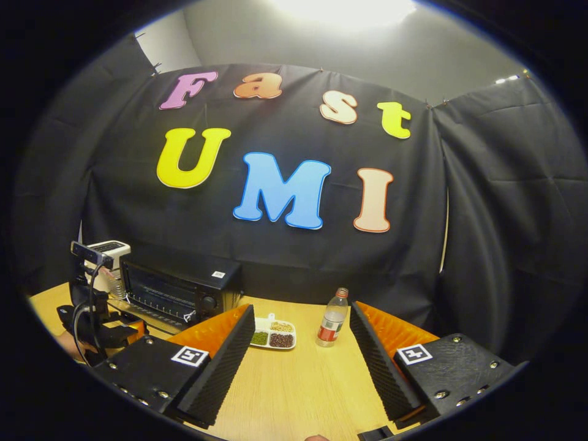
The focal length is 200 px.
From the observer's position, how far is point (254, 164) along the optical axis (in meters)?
0.719

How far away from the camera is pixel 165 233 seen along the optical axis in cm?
70.1

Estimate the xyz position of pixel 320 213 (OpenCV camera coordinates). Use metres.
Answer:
(0.098, -0.030, 0.734)

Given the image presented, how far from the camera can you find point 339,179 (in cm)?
74.3

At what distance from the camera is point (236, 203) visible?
0.715 meters

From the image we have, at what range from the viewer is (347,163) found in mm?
750

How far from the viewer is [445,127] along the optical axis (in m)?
0.737

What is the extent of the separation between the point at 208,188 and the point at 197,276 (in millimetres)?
411

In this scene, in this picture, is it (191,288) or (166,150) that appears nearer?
(191,288)

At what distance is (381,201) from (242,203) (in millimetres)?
552

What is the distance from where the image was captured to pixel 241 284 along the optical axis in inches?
26.32

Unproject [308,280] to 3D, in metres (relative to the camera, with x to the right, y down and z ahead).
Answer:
(0.055, 0.263, 0.732)

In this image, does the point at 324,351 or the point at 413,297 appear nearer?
the point at 324,351

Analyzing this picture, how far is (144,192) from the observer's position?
2.246ft

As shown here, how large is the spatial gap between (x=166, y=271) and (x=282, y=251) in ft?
1.384

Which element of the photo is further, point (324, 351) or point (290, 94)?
point (290, 94)

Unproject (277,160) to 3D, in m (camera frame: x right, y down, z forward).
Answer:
(-0.066, -0.261, 0.726)

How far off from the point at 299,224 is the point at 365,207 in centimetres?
27.8

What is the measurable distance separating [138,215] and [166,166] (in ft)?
0.927

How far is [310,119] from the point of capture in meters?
0.751

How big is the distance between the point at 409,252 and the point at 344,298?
489 mm
